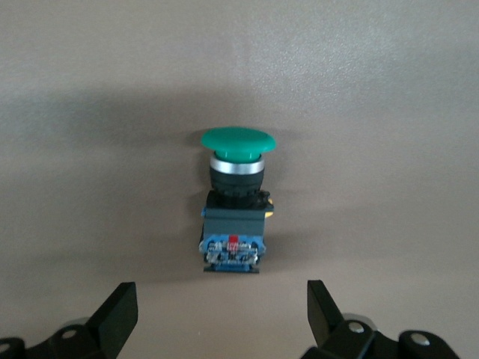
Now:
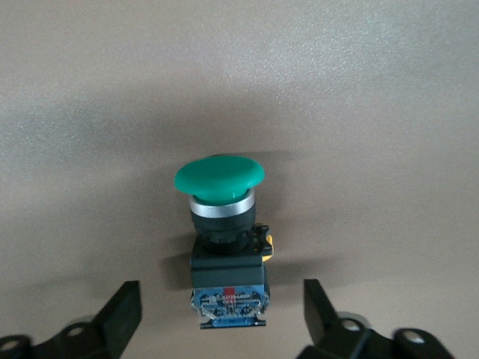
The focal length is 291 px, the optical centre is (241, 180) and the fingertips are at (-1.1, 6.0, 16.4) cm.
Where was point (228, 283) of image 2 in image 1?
[234, 232]
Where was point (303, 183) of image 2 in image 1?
[302, 160]
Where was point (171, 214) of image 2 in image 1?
[186, 172]
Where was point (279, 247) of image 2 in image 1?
[275, 214]
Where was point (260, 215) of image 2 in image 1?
[263, 182]
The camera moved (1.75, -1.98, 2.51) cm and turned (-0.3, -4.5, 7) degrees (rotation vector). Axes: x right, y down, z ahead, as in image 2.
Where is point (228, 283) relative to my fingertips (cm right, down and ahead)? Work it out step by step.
In image 1: (234, 232)
Lens distortion: small
With the camera's turn undone = (234, 232) rotated by (0.3, 4.5, -7) degrees = (263, 230)
Parallax in y = 230 - 283 = -53 px
Pixels from centre = 230 - 180 = 50 px
Depth = (focal length × move down - pixels from centre × move ahead) / parallax = (291 × (-1.98) - 50 × 2.51) / (-53) = (-576.18 - 125.5) / (-53) = -701.68 / (-53) = 13.2 cm
Right of the camera = (x - centre x) × depth / focal length = (228 - 241) × 13.2 / 291 = -0.6 cm
Down from the camera = (y - centre y) × depth / focal length = (283 - 180) × 13.2 / 291 = 4.7 cm
From the fingertips = (right, down, depth) - fingertips = (-0.6, 4.7, 13.2) - (-1.1, 6.0, 16.4) = (0.5, -1.3, -3.2) cm
Between the fingers? maybe
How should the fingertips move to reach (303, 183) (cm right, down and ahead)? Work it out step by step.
In image 1: (302, 160)
Lens distortion: small
With the camera's turn undone = (302, 160) rotated by (0.3, 4.5, -7) degrees = (323, 149)
Parallax in y = 149 - 183 = -34 px
Pixels from centre = 149 - 180 = -31 px
Depth = (focal length × move down - pixels from centre × move ahead) / parallax = (291 × (-1.98) - (-31) × 2.51) / (-34) = (-576.18 - (-77.81)) / (-34) = -498.37 / (-34) = 14.7 cm
Right of the camera = (x - centre x) × depth / focal length = (303 - 241) × 14.7 / 291 = 3.1 cm
Down from the camera = (y - centre y) × depth / focal length = (183 - 180) × 14.7 / 291 = 0.2 cm
From the fingertips = (right, down, depth) - fingertips = (3.1, 0.2, 14.7) - (-1.1, 6.0, 16.4) = (4.2, -5.8, -1.7) cm
Between the fingers? no
